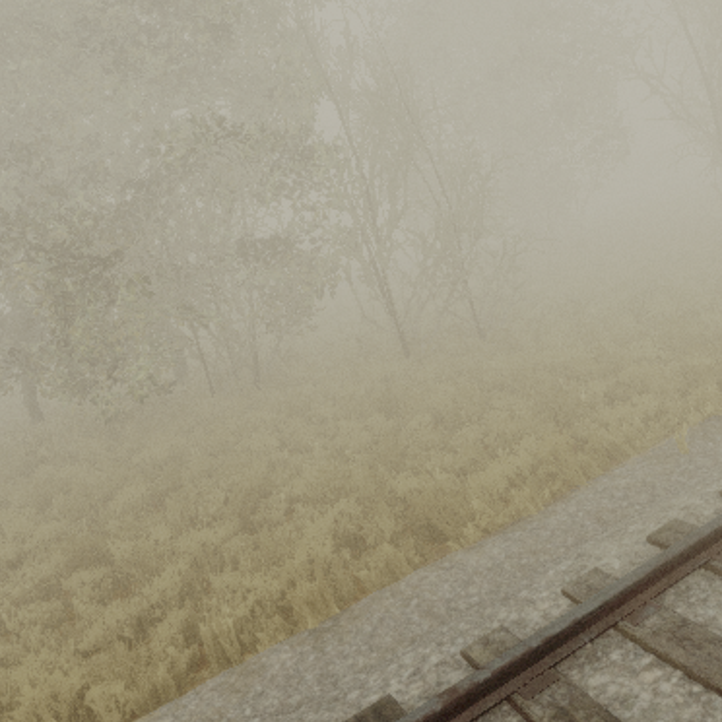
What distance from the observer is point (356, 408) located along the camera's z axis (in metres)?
12.2

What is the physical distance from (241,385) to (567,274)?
10940 mm

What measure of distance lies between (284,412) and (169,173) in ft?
20.4

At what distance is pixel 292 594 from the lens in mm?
6169

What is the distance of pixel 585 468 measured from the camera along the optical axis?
786 centimetres

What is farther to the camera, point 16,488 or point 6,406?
point 6,406

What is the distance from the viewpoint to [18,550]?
971 centimetres

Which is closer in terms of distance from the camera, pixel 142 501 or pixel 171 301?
pixel 142 501

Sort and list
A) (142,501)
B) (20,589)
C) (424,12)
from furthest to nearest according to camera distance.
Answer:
1. (424,12)
2. (142,501)
3. (20,589)

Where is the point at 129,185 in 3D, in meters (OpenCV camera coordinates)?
(-5.12, -3.91, 13.15)

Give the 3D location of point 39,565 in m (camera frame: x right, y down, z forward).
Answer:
(-4.48, 2.75, 9.18)

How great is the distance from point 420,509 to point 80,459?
876 cm

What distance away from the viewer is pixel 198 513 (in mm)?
9612

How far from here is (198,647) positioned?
279 inches

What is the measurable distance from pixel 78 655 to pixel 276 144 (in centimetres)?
959

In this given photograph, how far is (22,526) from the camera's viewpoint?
32.5 feet

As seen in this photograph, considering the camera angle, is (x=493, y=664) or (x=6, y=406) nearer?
(x=493, y=664)

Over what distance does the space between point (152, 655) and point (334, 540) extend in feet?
7.63

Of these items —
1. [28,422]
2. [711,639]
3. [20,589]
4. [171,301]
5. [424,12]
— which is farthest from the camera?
[424,12]

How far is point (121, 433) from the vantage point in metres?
14.7

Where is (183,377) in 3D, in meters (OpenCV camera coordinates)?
(-5.16, 0.35, 18.25)

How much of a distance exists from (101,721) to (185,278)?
11.4 m

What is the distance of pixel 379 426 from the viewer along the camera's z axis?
1120cm
